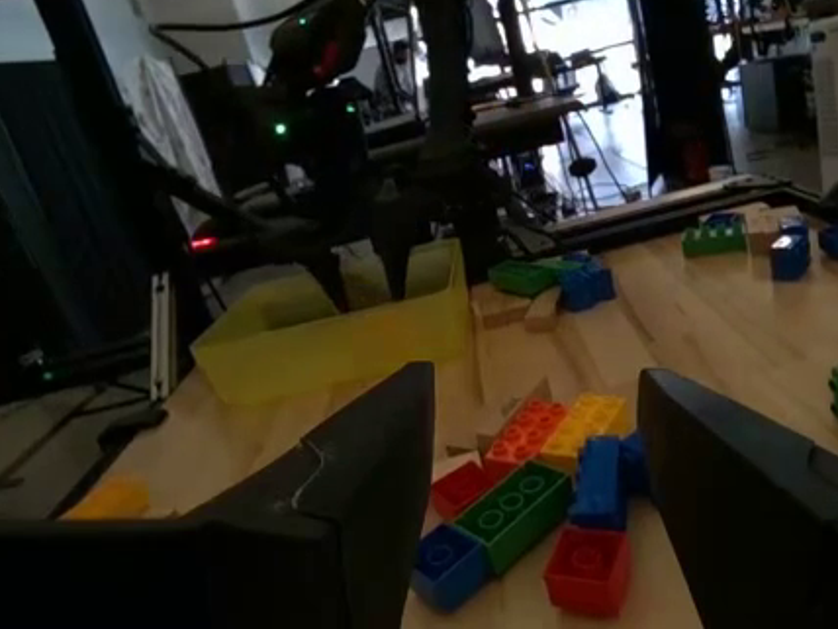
> Jaw opening for the green plate brick seen at (513, 514) (centimeters)? Return JSON.
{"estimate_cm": 3.8}
